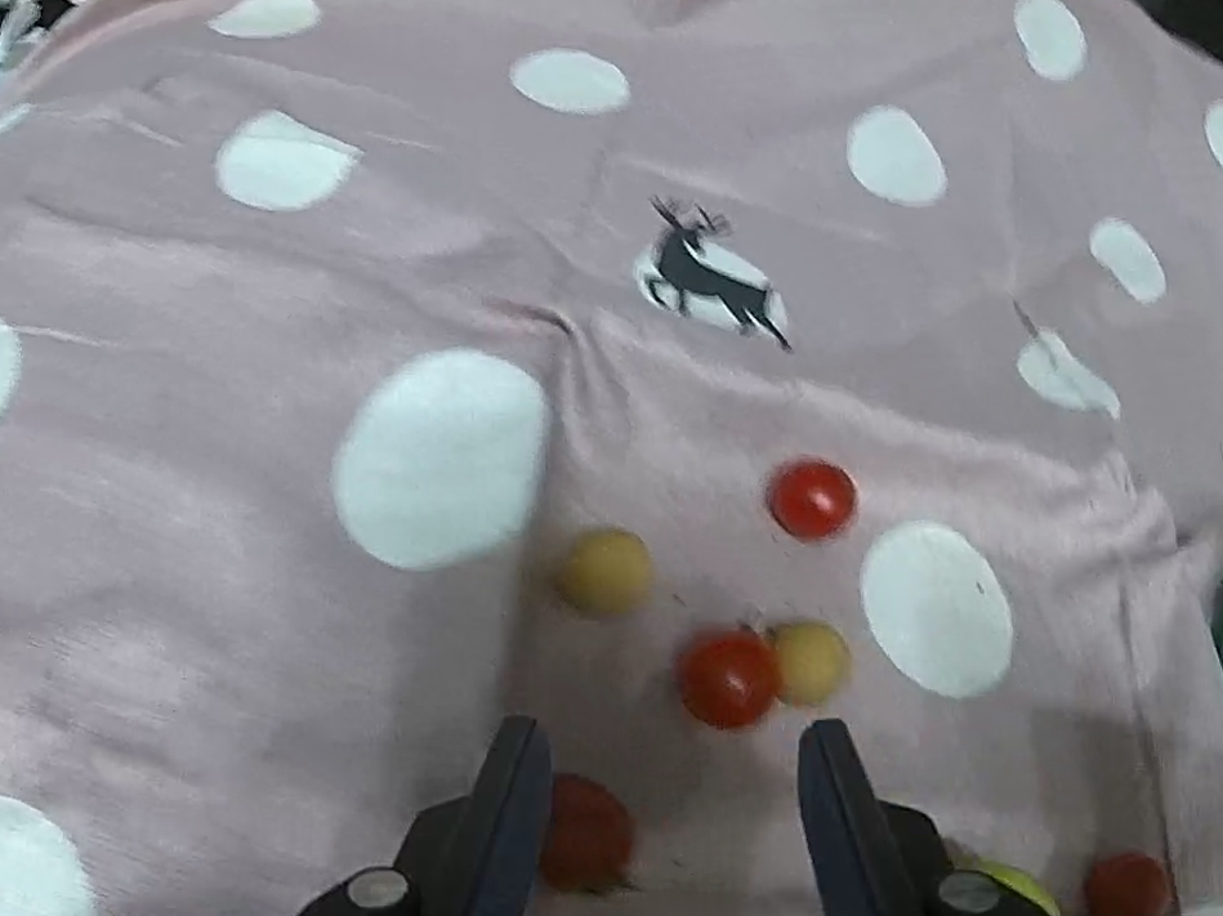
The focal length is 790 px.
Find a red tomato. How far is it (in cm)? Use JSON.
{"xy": [728, 674], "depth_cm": 21.2}
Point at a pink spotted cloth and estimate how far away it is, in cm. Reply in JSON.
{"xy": [119, 563], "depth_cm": 18.1}
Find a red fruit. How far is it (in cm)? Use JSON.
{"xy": [585, 854], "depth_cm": 17.2}
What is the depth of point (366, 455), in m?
0.218
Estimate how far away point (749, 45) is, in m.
0.427
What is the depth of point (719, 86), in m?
0.416
